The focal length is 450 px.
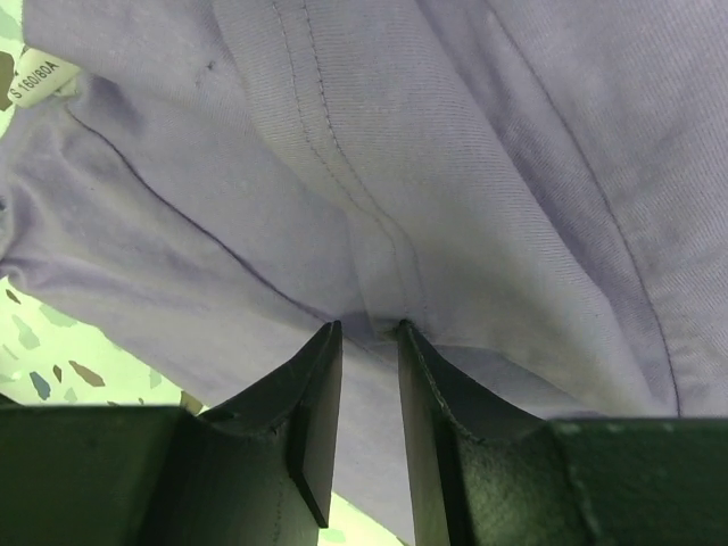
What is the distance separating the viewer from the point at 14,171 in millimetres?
149

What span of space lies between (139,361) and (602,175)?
0.672 feet

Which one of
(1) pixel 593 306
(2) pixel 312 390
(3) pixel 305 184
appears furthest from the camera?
(3) pixel 305 184

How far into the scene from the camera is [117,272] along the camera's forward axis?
0.550ft

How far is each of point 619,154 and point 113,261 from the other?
0.17 m

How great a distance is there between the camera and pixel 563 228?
112mm

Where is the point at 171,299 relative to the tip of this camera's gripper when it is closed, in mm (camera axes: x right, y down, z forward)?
(-77, -10, 23)

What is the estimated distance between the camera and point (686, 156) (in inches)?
3.73

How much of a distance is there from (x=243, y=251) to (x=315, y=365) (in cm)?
6.4

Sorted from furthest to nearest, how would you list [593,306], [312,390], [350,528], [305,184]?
[350,528]
[305,184]
[593,306]
[312,390]

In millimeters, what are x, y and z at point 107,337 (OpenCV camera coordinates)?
(-121, 26, 202)

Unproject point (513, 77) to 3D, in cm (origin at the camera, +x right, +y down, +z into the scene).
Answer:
(3.2, -4.6, 10.0)

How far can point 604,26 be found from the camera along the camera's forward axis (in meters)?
0.09

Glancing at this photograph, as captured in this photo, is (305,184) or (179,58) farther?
(305,184)

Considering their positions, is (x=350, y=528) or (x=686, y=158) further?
(x=350, y=528)

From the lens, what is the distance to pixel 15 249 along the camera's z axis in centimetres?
17.1

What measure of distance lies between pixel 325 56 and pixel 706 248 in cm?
9.6

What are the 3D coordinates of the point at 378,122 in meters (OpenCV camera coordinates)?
(0.001, -0.035, 0.099)

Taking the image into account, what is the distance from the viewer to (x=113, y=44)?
109mm

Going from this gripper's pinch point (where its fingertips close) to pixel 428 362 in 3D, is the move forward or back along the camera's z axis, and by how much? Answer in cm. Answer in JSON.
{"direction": "back", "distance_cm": 4.3}

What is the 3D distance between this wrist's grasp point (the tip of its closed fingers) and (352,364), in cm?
2.1

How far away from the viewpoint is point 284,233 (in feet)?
0.47

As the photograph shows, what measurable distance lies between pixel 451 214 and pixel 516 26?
0.04 m

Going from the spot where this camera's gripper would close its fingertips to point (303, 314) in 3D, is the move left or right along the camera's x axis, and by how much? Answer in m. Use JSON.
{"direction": "left", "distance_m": 0.023}

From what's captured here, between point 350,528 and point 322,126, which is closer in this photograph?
point 322,126

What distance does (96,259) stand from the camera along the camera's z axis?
0.538 ft

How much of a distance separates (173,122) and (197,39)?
0.04m
